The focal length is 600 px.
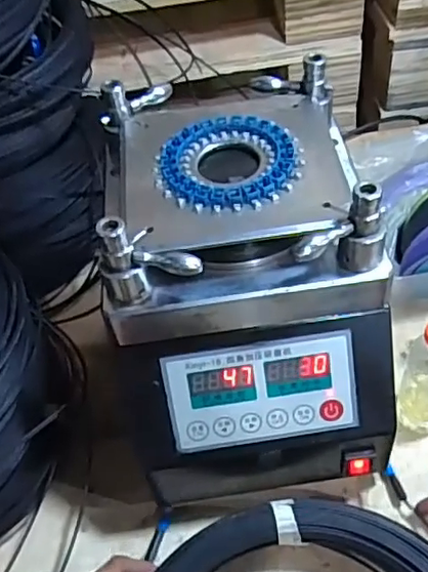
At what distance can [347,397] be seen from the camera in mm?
482

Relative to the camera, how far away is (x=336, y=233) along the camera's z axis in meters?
0.411

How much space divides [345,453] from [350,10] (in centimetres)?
69.6

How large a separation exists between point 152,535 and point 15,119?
1.470ft

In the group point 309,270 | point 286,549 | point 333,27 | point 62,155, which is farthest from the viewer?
point 333,27

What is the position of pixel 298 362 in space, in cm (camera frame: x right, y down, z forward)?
(6.8, 6.2, 48.0)

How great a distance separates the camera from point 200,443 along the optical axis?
19.24 inches

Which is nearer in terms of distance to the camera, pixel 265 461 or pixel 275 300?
pixel 275 300

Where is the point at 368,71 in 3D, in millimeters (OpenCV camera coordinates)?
(270, -375, 1060)

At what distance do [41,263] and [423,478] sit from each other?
0.452 meters

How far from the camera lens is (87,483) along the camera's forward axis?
587mm

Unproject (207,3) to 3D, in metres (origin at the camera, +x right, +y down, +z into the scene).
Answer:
(-0.009, -0.430, 0.944)

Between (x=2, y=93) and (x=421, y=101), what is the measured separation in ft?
2.291

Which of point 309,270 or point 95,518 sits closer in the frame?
point 309,270

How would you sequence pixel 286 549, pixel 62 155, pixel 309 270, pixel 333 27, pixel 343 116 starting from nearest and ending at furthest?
pixel 309 270 → pixel 286 549 → pixel 62 155 → pixel 333 27 → pixel 343 116

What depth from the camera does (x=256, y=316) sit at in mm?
445

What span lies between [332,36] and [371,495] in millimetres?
702

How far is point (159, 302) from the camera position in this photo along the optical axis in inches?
17.58

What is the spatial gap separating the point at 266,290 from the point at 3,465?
280 millimetres

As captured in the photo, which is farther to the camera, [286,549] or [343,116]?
[343,116]

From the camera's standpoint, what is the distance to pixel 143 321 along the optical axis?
44.8cm

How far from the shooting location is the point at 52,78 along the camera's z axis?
648 mm

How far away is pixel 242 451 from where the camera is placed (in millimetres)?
563
